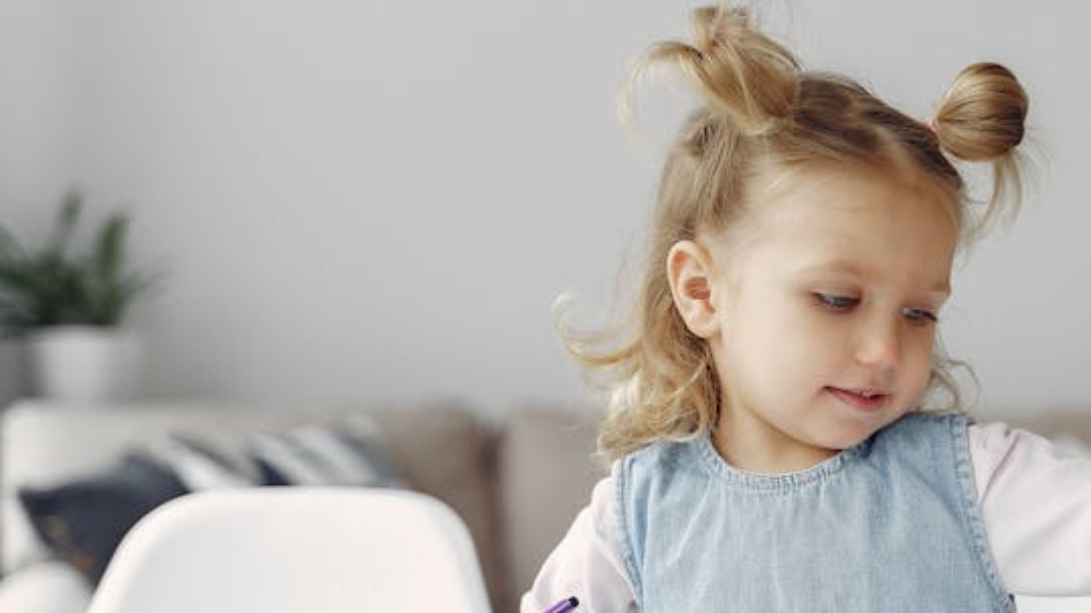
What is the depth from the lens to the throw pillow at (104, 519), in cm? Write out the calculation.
Edges: (150, 454), (48, 556)
Physical size across the line of sight ~ 21.3 cm
Size in the image = sqrt((150 - 48)**2 + (556 - 454)**2) = 144 px
Focal length ~ 1770 px
Depth = focal length * physical size / size in the image = 1770 * 21.3 / 144 = 261.8 cm
